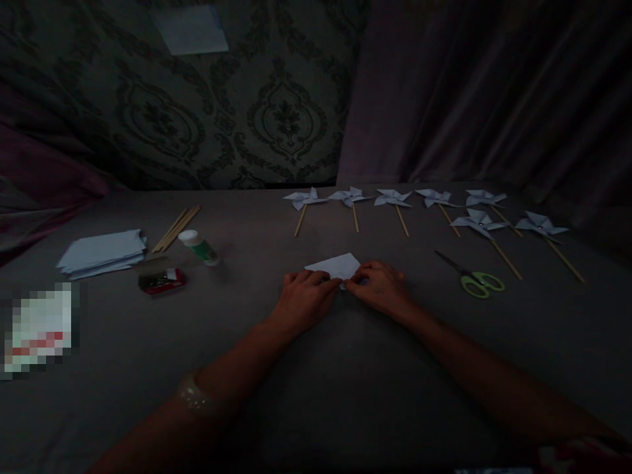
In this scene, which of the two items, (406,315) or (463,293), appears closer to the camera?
(406,315)

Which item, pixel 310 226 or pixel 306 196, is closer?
pixel 310 226

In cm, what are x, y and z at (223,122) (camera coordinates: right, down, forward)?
(-26.0, -42.8, 62.3)

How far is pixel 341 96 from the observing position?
556mm

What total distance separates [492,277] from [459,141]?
51.2 cm

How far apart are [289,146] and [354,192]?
29.9 centimetres

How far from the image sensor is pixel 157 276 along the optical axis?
15.13 inches

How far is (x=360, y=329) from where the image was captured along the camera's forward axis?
29.4 centimetres

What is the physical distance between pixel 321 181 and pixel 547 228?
2.157ft

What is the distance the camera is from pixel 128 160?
71.7cm

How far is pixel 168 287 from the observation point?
14.38 inches

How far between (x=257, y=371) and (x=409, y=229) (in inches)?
17.25

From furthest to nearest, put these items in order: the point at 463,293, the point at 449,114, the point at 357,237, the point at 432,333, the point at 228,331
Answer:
the point at 449,114 → the point at 357,237 → the point at 463,293 → the point at 228,331 → the point at 432,333

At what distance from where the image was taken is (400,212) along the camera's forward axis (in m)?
0.534

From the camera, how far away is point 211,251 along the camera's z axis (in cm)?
39.5

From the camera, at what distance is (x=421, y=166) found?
65.2 centimetres

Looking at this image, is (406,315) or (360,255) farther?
(360,255)

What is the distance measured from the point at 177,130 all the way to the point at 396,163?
0.652 meters

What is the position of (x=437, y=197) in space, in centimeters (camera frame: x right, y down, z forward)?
(33.7, -14.6, 57.4)

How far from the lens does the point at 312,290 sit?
29.5 centimetres

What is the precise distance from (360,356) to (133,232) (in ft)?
1.831

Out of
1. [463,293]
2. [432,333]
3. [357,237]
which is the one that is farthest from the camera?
[357,237]

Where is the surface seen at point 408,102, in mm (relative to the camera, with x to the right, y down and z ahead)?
(221, -427, 510)
